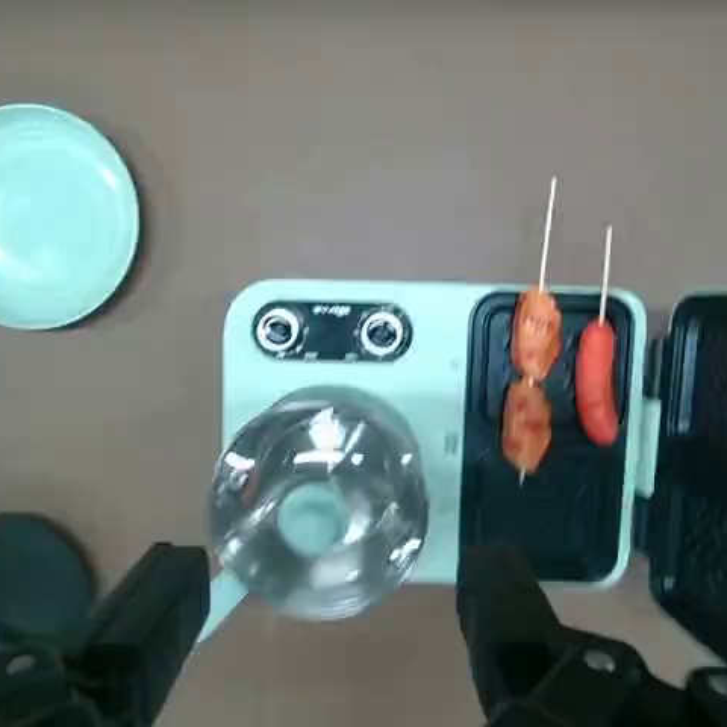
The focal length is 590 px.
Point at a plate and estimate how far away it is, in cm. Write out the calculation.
Position in the image: (28, 203)
Endpoints: (29, 105), (29, 329)
Apparent size = 329 − 105 = 224 px
Actual size ≈ 20.1 cm
Distance from the camera = focal length × actual size ÷ apparent size = 590 × 20.1 ÷ 224 = 52.9 cm
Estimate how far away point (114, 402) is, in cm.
56.0
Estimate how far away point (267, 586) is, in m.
0.401
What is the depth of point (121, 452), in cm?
56.4
